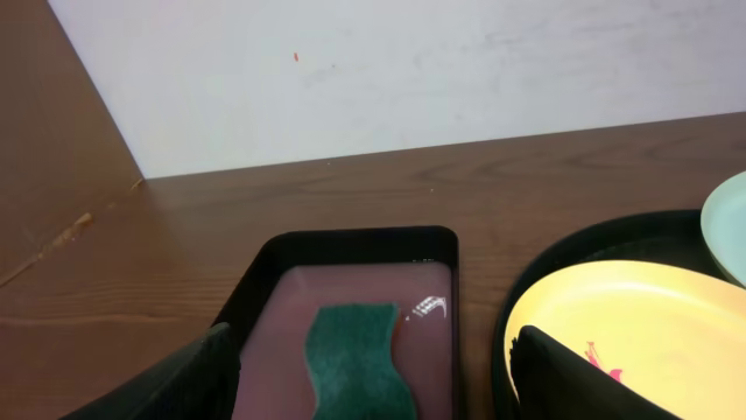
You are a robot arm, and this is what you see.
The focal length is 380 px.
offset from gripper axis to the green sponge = Left 1 cm, down 13 cm
